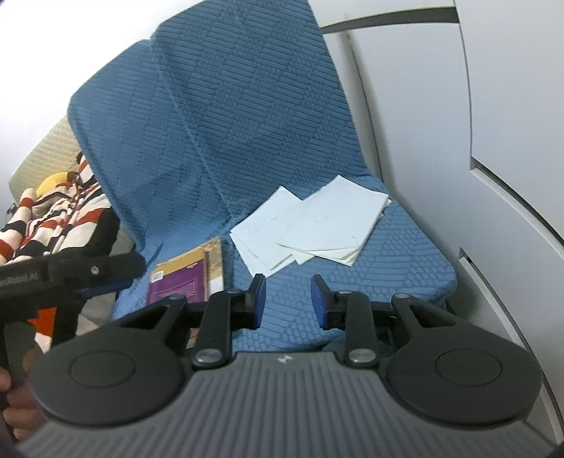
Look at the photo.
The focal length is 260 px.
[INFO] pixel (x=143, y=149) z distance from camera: 585mm
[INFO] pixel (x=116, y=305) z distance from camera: 577mm
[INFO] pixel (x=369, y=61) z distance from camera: 491mm
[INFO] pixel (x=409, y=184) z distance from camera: 603mm
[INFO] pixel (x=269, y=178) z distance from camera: 628mm
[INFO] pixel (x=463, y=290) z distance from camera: 501mm
